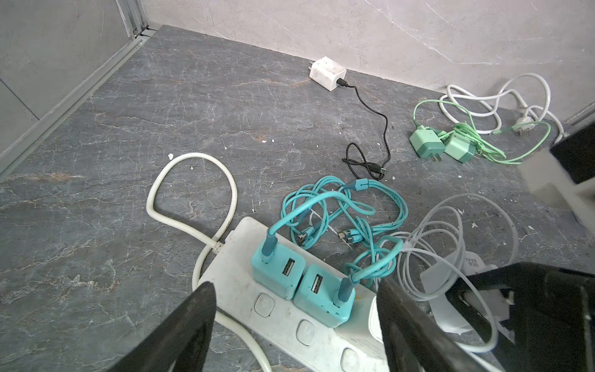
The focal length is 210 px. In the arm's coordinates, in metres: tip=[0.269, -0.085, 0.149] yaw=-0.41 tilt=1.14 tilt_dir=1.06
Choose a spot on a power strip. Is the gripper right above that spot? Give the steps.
Power strip: pixel (312, 343)
Where the gripper would land: (270, 322)
Error right in the image ≈ 0.037 m
Error up in the image ≈ -0.015 m
Image right, in the arm's axes = (cos(yaw), sin(yaw)) = (cos(-0.41), sin(-0.41)) = (0.917, -0.399)
Image up, in the arm's axes = (-sin(yaw), cos(yaw)) = (0.399, 0.917)
Move = error right · image right + error up · image up = 0.037 · (0.917, -0.399) + (-0.015) · (0.399, 0.917) = (0.028, -0.029) m
Goal = tip + move = (0.269, -0.085) + (0.028, -0.029) = (0.297, -0.114) m
Length of the move = √(0.028² + (-0.029)²) = 0.040 m
Lined up (within 0.02 m)? 0.040 ≥ 0.02, so no
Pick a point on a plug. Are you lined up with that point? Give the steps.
Plug: pixel (323, 300)
Where the gripper would land: (270, 322)
Error right in the image ≈ 0.034 m
Error up in the image ≈ 0.008 m
Image right, in the arm's axes = (cos(yaw), sin(yaw)) = (cos(-0.41), sin(-0.41)) = (0.917, -0.399)
Image up, in the arm's axes = (-sin(yaw), cos(yaw)) = (0.399, 0.917)
Move = error right · image right + error up · image up = 0.034 · (0.917, -0.399) + 0.008 · (0.399, 0.917) = (0.034, -0.006) m
Goal = tip + move = (0.269, -0.085) + (0.034, -0.006) = (0.303, -0.091) m
Length of the move = √(0.034² + (-0.006)²) = 0.035 m
Lined up (within 0.02 m)? 0.035 ≥ 0.02, so no
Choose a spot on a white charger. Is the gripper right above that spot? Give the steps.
White charger: pixel (327, 70)
Where the gripper would land: (270, 322)
Error right in the image ≈ 0.086 m
Error up in the image ≈ 0.396 m
Image right, in the arm's axes = (cos(yaw), sin(yaw)) = (cos(-0.41), sin(-0.41)) = (0.917, -0.399)
Image up, in the arm's axes = (-sin(yaw), cos(yaw)) = (0.399, 0.917)
Move = error right · image right + error up · image up = 0.086 · (0.917, -0.399) + 0.396 · (0.399, 0.917) = (0.237, 0.329) m
Goal = tip + move = (0.269, -0.085) + (0.237, 0.329) = (0.506, 0.244) m
Length of the move = √(0.237² + 0.329²) = 0.405 m
Lined up (within 0.02 m)? 0.405 ≥ 0.02, so no
